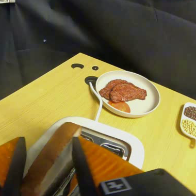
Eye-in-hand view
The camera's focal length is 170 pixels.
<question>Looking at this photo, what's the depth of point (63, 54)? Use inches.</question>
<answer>~29.3 in.</answer>
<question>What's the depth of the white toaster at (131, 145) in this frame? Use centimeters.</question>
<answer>~18.2 cm.</answer>
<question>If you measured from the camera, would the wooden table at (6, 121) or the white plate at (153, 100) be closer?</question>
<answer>The wooden table.</answer>
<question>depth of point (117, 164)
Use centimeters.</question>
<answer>~10.9 cm.</answer>
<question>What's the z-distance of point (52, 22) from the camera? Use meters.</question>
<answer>~0.646 m.</answer>
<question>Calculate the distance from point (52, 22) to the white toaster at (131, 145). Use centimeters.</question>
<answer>~67.6 cm.</answer>
